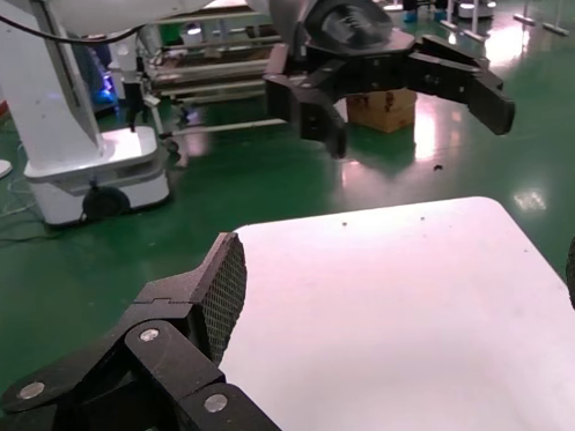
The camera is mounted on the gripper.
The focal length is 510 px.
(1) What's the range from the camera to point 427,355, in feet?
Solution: 2.3 ft
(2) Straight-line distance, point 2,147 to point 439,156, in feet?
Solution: 9.1 ft
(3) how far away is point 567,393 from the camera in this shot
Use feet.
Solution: 2.0 ft
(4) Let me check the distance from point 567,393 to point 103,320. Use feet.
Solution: 5.7 ft
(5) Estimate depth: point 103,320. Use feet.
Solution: 6.5 ft
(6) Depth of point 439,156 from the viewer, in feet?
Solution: 9.2 ft
